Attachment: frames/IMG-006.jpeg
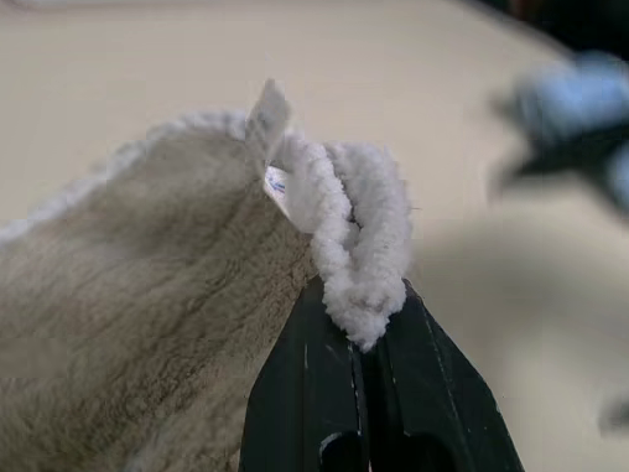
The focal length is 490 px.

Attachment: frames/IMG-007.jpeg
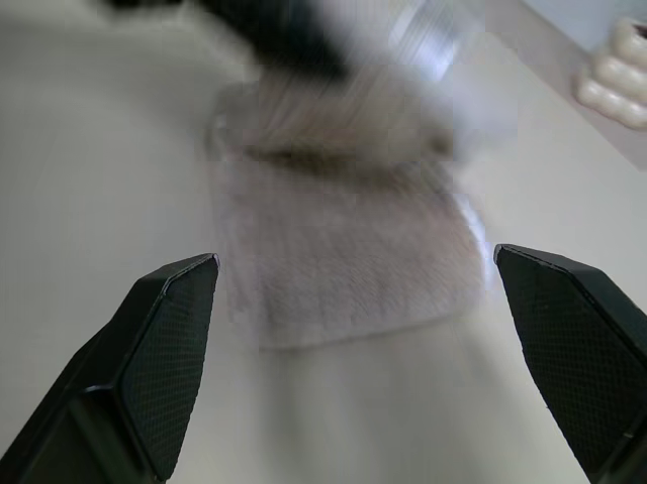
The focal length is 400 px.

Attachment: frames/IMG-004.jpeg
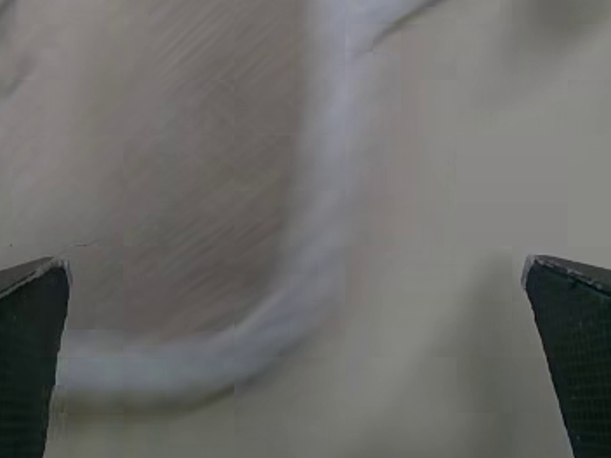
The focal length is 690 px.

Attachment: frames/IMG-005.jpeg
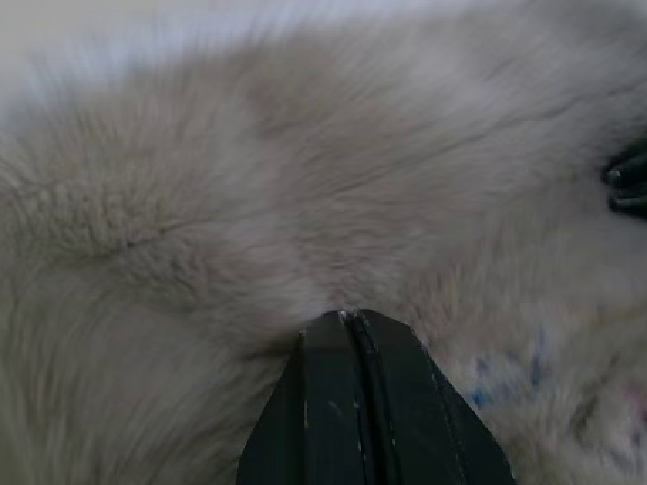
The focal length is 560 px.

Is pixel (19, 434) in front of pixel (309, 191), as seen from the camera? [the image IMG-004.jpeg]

yes

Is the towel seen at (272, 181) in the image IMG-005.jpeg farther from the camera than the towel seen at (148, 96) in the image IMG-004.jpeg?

no

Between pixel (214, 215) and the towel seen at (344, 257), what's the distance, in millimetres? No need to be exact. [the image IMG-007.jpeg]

about 64 mm

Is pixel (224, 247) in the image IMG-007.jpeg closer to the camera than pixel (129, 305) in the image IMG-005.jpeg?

no

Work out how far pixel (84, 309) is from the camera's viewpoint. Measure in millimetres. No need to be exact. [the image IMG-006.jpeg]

about 116 mm

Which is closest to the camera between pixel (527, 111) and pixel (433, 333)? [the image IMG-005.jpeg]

pixel (433, 333)

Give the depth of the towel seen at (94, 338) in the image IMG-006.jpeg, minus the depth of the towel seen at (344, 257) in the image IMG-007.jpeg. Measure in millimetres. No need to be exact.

-74 mm

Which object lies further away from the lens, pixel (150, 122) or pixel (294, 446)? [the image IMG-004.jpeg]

pixel (150, 122)

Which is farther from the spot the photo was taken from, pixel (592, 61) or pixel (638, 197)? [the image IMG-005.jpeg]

pixel (592, 61)

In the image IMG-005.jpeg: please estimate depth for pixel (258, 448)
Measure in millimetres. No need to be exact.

about 64 mm

